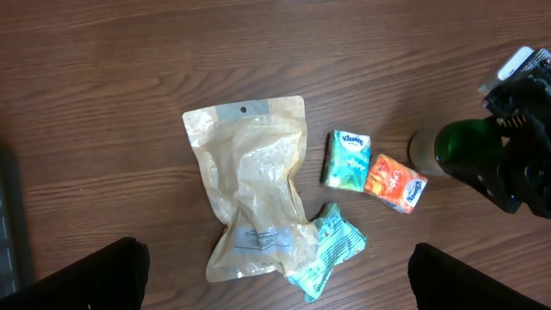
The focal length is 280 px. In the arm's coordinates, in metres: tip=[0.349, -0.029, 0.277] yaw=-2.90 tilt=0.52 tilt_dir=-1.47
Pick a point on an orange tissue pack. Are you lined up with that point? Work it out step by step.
Orange tissue pack: pixel (394, 183)
Where the gripper would land: (259, 196)
Offset right in the picture ≈ 0.179 m
Offset up in the picture ≈ 0.015 m
Picture right, in the arm's axes = (cos(yaw), sin(yaw)) = (cos(-2.90), sin(-2.90)) = (-0.971, -0.239)
Picture up, in the arm's axes = (-sin(yaw), cos(yaw)) = (0.239, -0.971)
Move = offset right × picture right + offset up × picture up = 0.179 × (-0.971, -0.239) + 0.015 × (0.239, -0.971) = (-0.170, -0.057) m
New position = tip + move = (0.349, -0.029) + (-0.170, -0.057) = (0.179, -0.086) m
Length of the move = √((-0.170)² + (-0.057)²) = 0.179 m
Lined up (within 0.02 m)? 0.179 ≥ 0.02, so no
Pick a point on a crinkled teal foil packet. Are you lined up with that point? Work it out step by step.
Crinkled teal foil packet: pixel (343, 241)
Where the gripper would land: (259, 196)
Offset right in the picture ≈ 0.105 m
Offset up in the picture ≈ -0.057 m
Picture right, in the arm's axes = (cos(yaw), sin(yaw)) = (cos(-2.90), sin(-2.90)) = (-0.971, -0.239)
Picture up, in the arm's axes = (-sin(yaw), cos(yaw)) = (0.239, -0.971)
Move = offset right × picture right + offset up × picture up = 0.105 × (-0.971, -0.239) + (-0.057) × (0.239, -0.971) = (-0.116, 0.030) m
New position = tip + move = (0.349, -0.029) + (-0.116, 0.030) = (0.233, 0.001) m
Length of the move = √((-0.116)² + 0.030²) = 0.120 m
Lined up (within 0.02 m)? 0.120 ≥ 0.02, so no
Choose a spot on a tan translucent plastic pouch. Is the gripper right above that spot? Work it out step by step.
Tan translucent plastic pouch: pixel (247, 133)
Where the gripper would land: (259, 196)
Offset right in the picture ≈ -0.015 m
Offset up in the picture ≈ 0.075 m
Picture right, in the arm's axes = (cos(yaw), sin(yaw)) = (cos(-2.90), sin(-2.90)) = (-0.971, -0.239)
Picture up, in the arm's axes = (-sin(yaw), cos(yaw)) = (0.239, -0.971)
Move = offset right × picture right + offset up × picture up = -0.015 × (-0.971, -0.239) + 0.075 × (0.239, -0.971) = (0.032, -0.069) m
New position = tip + move = (0.349, -0.029) + (0.032, -0.069) = (0.381, -0.098) m
Length of the move = √(0.032² + (-0.069)²) = 0.076 m
Lined up (within 0.02 m)? 0.076 ≥ 0.02, so no
